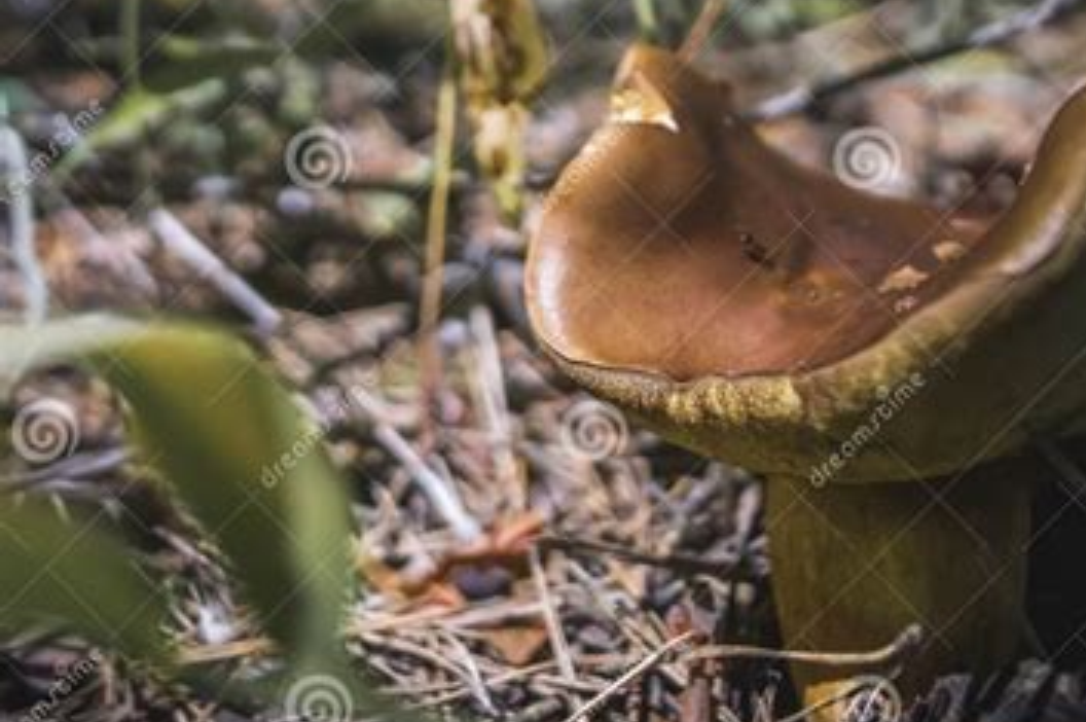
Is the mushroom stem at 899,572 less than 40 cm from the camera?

Yes

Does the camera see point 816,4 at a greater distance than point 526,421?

Yes

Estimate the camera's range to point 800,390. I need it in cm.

Looks like 24.5 cm.

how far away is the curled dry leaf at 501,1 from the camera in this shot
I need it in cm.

34.1 cm from the camera.

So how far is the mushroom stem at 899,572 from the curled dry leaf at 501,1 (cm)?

roughly 11.3 cm

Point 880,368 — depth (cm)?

Depth: 23.9 cm.

